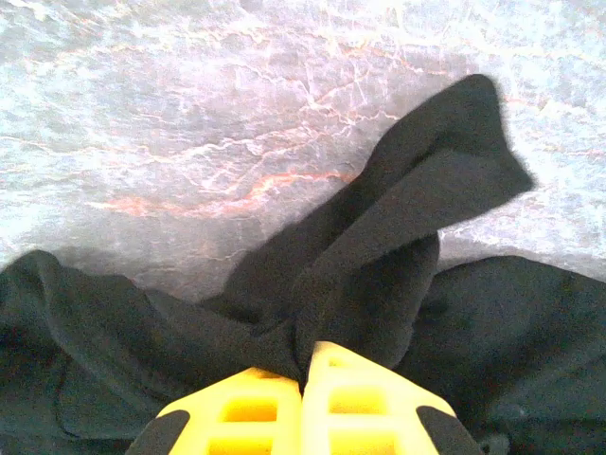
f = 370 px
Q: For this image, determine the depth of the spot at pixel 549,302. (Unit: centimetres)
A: I'd estimate 24.9 cm.
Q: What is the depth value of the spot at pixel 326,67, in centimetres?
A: It's about 24.1 cm away.
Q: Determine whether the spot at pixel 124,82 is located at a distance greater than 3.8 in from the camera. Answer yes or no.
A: Yes.
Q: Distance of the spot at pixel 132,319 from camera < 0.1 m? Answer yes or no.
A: No.
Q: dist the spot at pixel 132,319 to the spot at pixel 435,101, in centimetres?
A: About 22.9 cm, straight-line.
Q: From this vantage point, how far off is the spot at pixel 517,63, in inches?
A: Roughly 10.4 in.
